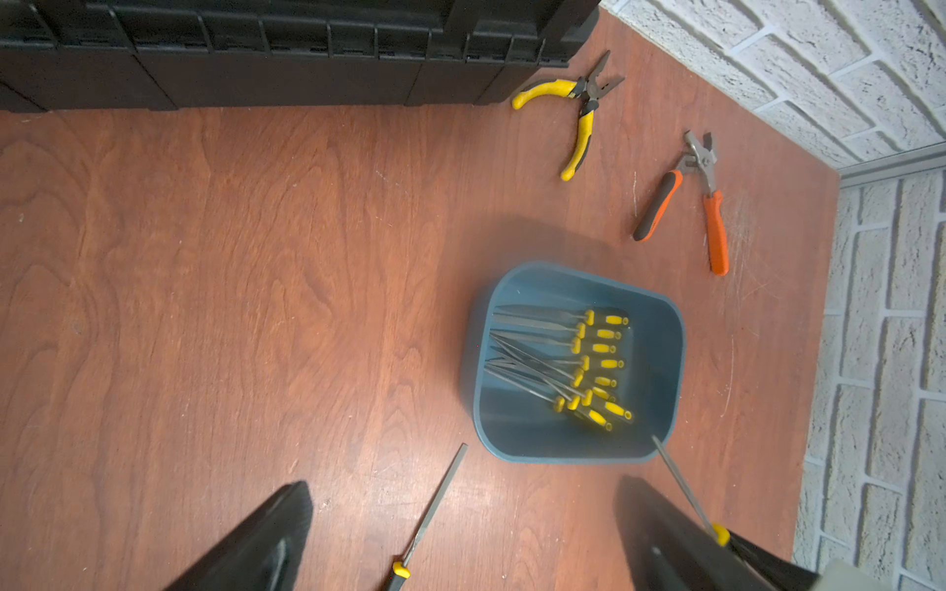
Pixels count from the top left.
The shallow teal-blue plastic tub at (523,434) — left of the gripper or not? No
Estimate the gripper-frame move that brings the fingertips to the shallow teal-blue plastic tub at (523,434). Right 5.8 cm / down 16.8 cm / forward 17.7 cm
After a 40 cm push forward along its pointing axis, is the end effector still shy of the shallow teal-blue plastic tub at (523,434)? No
